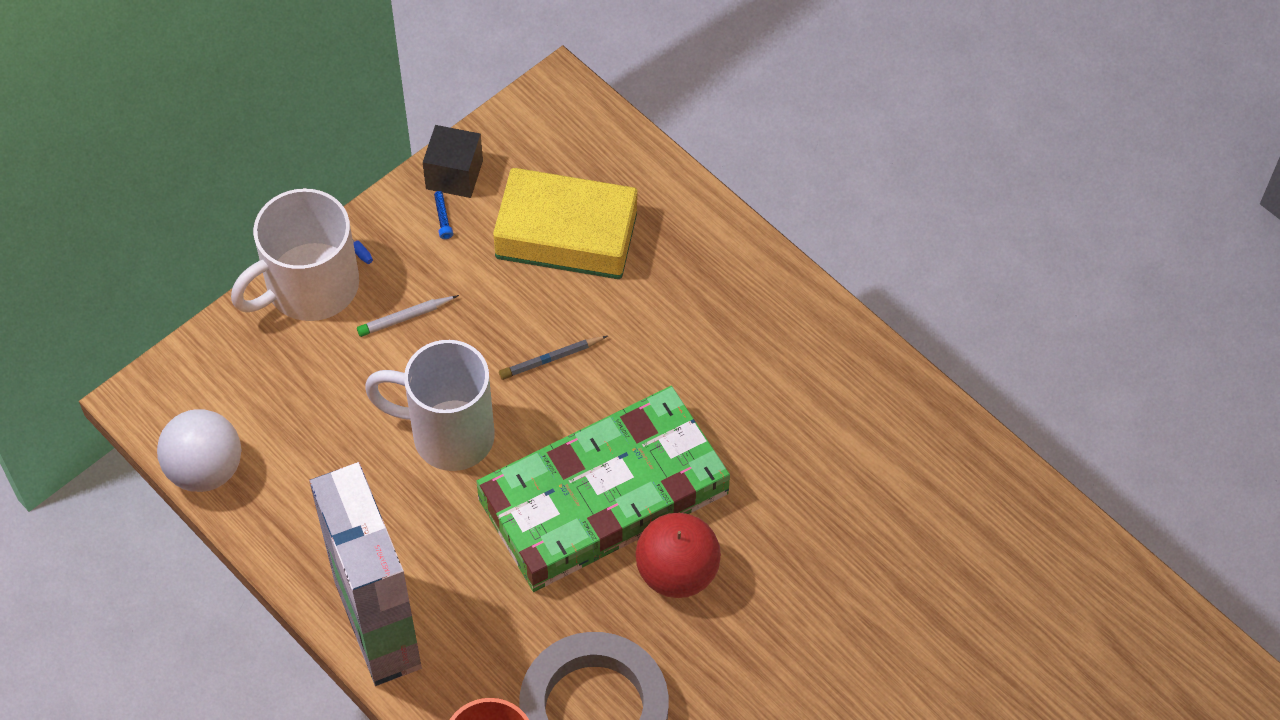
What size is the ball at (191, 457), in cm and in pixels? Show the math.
Physical span ~ 6.5 cm
Opposite edges: (170, 480), (228, 421)
Span in the image = sqrt((228 - 170)**2 + (480 - 421)**2) = 83 px
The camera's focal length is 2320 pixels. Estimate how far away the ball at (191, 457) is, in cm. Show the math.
Distance from the camera = focal length * physical span / span in the image = 2320 * 6.5 / 83 = 181.7 cm
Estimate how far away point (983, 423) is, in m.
1.923
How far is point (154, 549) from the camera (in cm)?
252.7
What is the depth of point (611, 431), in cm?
187.6
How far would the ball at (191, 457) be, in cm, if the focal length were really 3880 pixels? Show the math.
Distance from the camera = focal length * physical span / span in the image = 3880 * 6.5 / 83 = 303.9 cm
